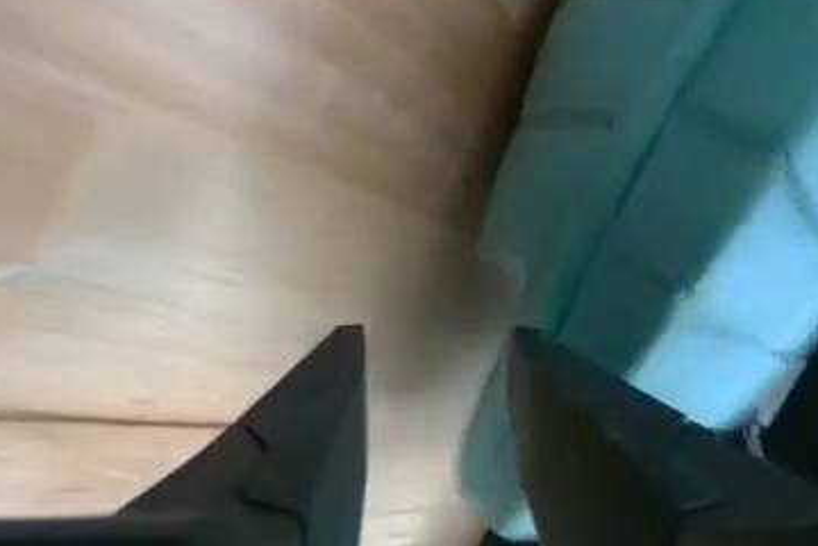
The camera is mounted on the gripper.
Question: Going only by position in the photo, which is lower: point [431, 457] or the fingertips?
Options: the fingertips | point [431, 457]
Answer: point [431, 457]

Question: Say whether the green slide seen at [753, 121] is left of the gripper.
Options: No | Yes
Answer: No

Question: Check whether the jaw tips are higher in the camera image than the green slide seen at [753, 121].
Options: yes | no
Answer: no

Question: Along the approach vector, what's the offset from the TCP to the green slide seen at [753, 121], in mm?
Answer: 7mm

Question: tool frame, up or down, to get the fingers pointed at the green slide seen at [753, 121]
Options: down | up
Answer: up

